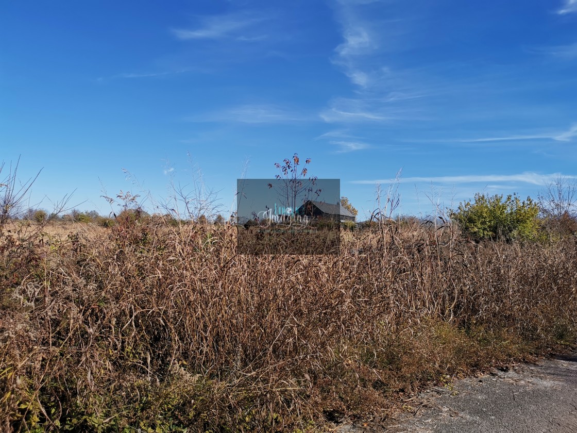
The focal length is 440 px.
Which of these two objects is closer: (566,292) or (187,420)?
(187,420)

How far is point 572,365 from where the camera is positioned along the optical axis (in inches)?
230

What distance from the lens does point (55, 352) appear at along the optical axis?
337 centimetres

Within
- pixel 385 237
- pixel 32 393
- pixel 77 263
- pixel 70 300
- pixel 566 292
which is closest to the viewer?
pixel 32 393

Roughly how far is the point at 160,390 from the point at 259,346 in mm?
959

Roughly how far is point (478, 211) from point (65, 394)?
49.9ft

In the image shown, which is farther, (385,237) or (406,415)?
(385,237)

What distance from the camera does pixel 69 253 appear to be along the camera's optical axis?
197 inches

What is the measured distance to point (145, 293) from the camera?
4.29 meters

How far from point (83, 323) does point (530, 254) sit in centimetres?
806

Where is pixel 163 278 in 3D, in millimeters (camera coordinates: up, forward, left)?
(-598, 4258, 1208)

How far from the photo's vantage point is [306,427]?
3.63 meters

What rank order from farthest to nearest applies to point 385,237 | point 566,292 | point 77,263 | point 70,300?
point 566,292
point 385,237
point 77,263
point 70,300

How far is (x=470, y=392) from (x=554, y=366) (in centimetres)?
184

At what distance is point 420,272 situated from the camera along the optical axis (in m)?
6.42

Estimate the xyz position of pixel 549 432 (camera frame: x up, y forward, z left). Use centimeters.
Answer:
(-190, 389, -230)

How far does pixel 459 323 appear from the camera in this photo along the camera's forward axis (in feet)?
21.7

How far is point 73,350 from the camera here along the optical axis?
11.7 ft

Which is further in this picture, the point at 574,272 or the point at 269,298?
the point at 574,272

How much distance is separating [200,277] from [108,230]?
2.35 metres

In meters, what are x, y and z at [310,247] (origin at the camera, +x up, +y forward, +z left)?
(-0.42, 6.10, -0.30)

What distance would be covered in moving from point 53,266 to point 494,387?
4900 millimetres

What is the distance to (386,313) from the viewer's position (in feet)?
17.5
